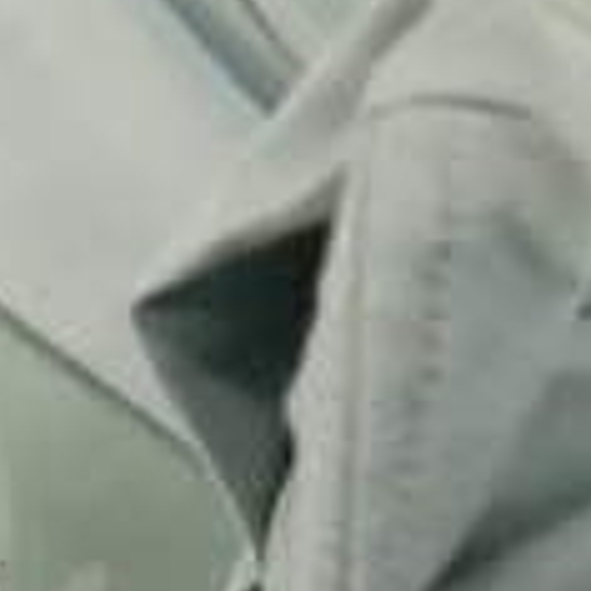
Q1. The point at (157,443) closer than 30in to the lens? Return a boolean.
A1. True

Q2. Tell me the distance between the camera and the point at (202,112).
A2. 13.0in.

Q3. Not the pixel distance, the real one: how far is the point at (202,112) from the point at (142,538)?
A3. 5.3in.

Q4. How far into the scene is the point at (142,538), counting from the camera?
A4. 14.2in.

